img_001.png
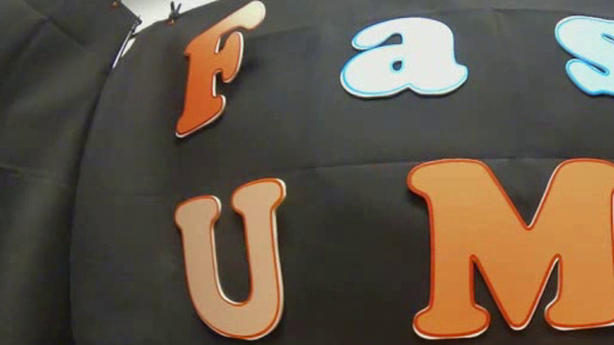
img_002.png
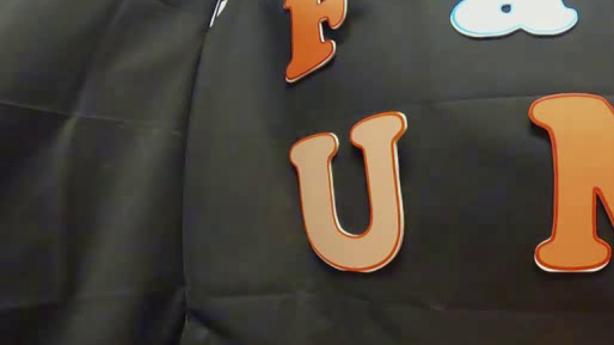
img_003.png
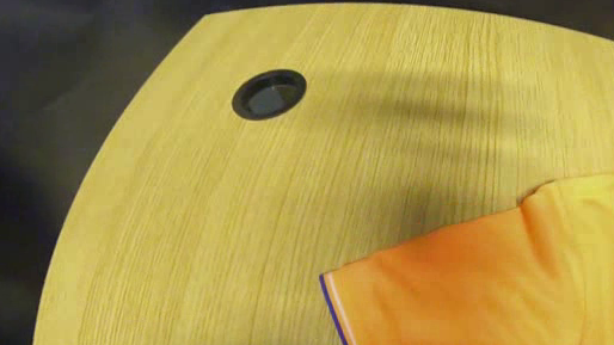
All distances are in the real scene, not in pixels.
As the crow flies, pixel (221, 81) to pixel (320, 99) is 8.9 cm.
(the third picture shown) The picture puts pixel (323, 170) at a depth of 21.7 cm.
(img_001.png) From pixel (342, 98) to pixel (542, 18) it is 47.4 cm.
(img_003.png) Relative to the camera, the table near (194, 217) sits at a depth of 22.1 cm.
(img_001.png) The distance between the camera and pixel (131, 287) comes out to 69.3 cm.
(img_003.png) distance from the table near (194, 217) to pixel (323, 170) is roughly 8.2 cm
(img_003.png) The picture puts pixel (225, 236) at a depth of 20.8 cm.
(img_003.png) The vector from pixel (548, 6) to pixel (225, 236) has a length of 32.3 cm.
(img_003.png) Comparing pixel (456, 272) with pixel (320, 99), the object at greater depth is pixel (320, 99).
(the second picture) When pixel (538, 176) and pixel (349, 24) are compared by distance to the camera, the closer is pixel (538, 176).
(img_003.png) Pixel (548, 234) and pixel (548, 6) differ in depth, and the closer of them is pixel (548, 234).
